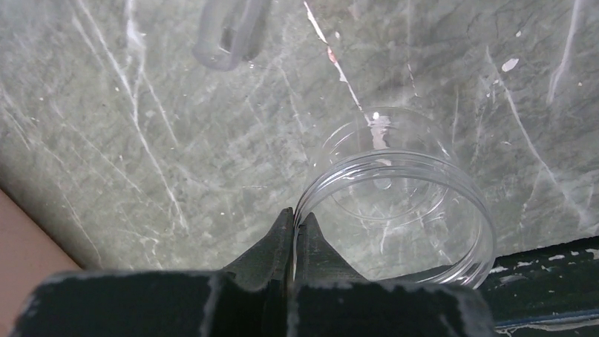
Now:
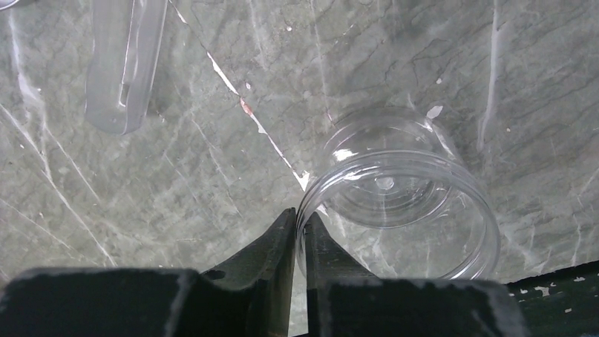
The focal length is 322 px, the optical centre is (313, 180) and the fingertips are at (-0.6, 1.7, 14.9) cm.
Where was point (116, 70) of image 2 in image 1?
[222, 13]
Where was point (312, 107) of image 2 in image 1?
[393, 57]
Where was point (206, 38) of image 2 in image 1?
out of view
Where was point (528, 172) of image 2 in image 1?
[594, 128]
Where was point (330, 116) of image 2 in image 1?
[410, 67]
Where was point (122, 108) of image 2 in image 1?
[220, 50]
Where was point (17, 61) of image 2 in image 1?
[129, 7]
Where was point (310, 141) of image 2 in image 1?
[387, 90]
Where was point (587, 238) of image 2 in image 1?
out of view
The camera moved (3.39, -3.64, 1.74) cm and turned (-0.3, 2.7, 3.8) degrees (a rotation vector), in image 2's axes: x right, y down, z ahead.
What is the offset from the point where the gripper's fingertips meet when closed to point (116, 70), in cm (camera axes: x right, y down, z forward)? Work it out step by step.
Match in image 1: (222, 13)
Lens distortion: small
Without the rotation = (222, 13) rotated by (0.3, -2.7, -3.8) degrees = (194, 15)
Disparity in x = 194 - 116 = 78 px
Pixels from centre = 194 - 313 = -119 px
Depth = (focal length * move right - pixels from centre * move ahead) / disparity = (322 * 3.39 - (-119) * 1.74) / 78 = (1091.58 - (-207.06)) / 78 = 1298.64 / 78 = 16.6 cm
Right of the camera ~ -10.3 cm
Down from the camera ~ -5.8 cm
From the fingertips = (right, down, depth) - fingertips = (-10.3, -5.8, 16.6) - (-0.6, 1.7, 14.9) = (-9.7, -7.5, 1.7) cm
Between the fingers? no
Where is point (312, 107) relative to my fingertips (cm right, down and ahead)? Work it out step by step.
Match in image 1: (393, 57)
Lens distortion: small
Without the rotation = (393, 57) rotated by (0.3, -2.7, -3.8) degrees = (369, 52)
Disparity in x = 369 - 312 = 57 px
Pixels from centre = 369 - 313 = 56 px
Depth = (focal length * move right - pixels from centre * move ahead) / disparity = (322 * 3.39 - 56 * 1.74) / 57 = (1091.58 - 97.44) / 57 = 994.14 / 57 = 17.4 cm
Right of the camera = (x - centre x) * depth / focal length = (312 - 313) * 17.4 / 322 = -0.1 cm
Down from the camera = (y - centre y) * depth / focal length = (107 - 180) * 17.4 / 322 = -3.9 cm
From the fingertips = (right, down, depth) - fingertips = (-0.1, -3.9, 17.4) - (-0.6, 1.7, 14.9) = (0.5, -5.6, 2.5) cm
Between the fingers? no
